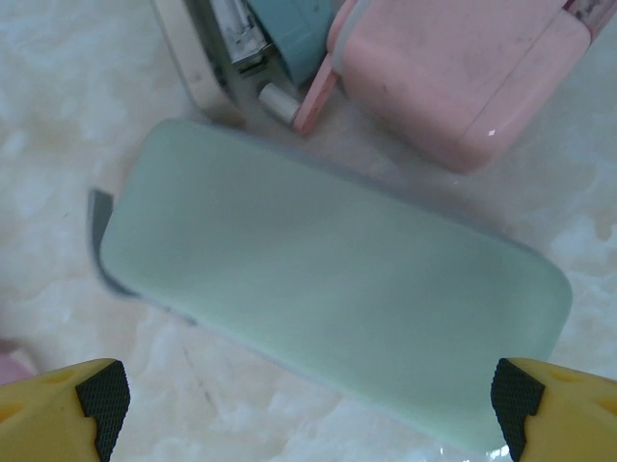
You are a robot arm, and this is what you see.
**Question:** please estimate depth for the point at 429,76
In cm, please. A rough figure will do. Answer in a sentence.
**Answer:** The point at 429,76 sits 12 centimeters from the camera.

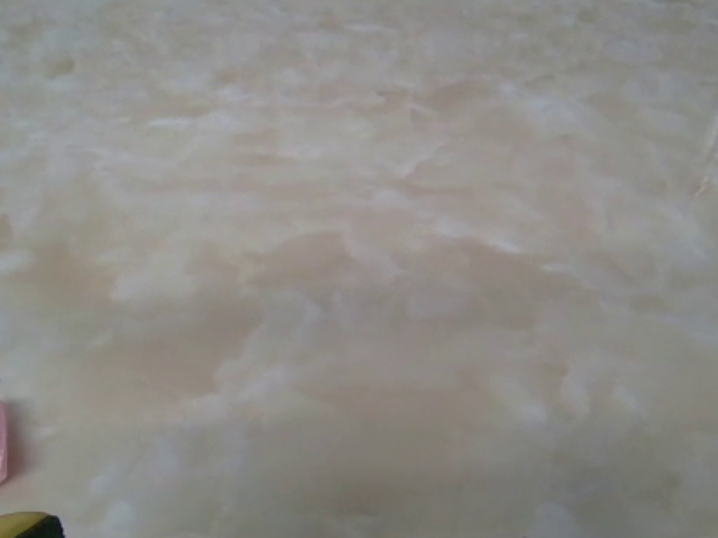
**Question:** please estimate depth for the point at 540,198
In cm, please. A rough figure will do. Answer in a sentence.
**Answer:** The point at 540,198 sits 27 centimeters from the camera.

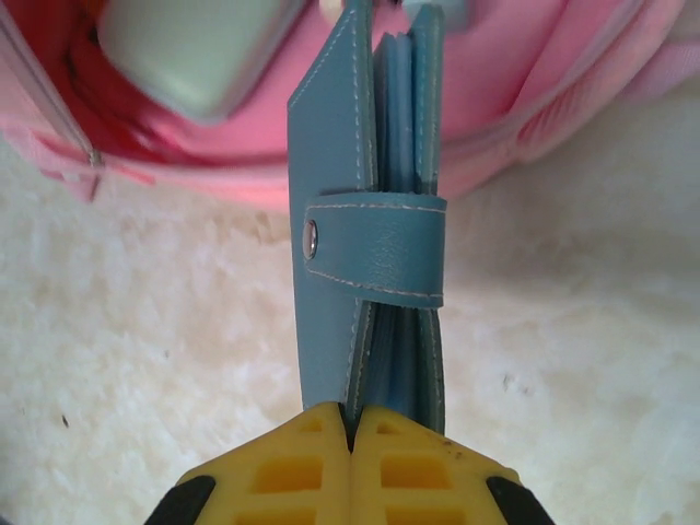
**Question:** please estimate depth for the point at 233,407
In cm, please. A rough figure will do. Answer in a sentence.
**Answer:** The point at 233,407 sits 27 centimeters from the camera.

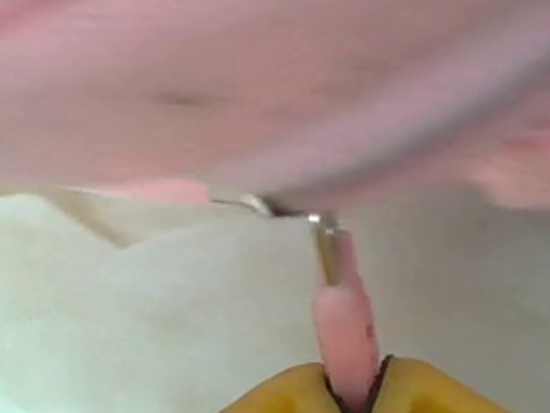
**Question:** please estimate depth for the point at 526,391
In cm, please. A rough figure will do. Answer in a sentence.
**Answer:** The point at 526,391 sits 13 centimeters from the camera.

